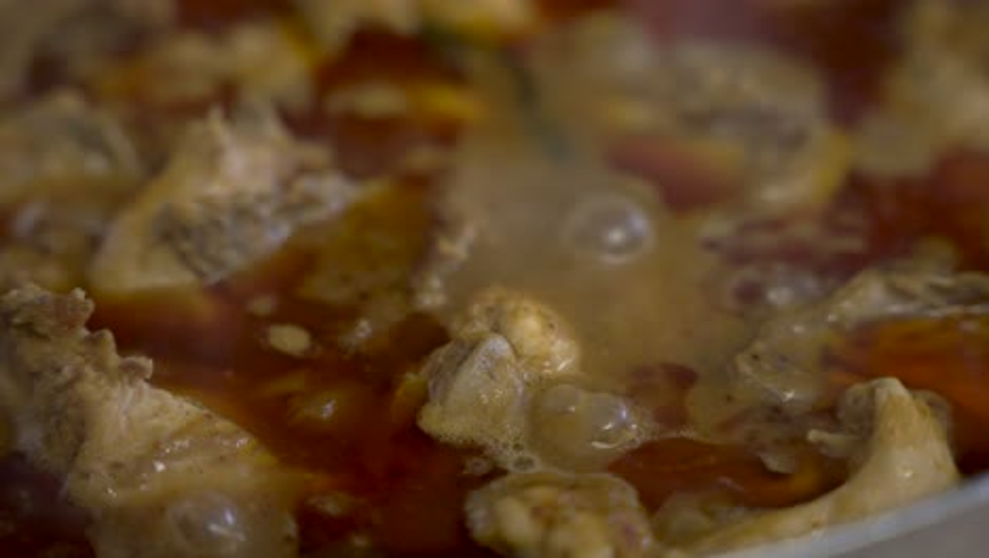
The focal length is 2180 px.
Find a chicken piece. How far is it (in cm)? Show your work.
Position in the image: (698, 113)
Edge pixels: (537, 49), (846, 168)
Size in the image = √((846 - 537)² + (168 - 49)²) = 331 px
Physical size ≈ 7.0 cm
Depth = focal length × physical size / size in the image = 2180 × 7.0 / 331 = 46.1 cm
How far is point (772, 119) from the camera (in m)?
0.45
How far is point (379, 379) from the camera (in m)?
0.39
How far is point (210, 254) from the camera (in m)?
0.41
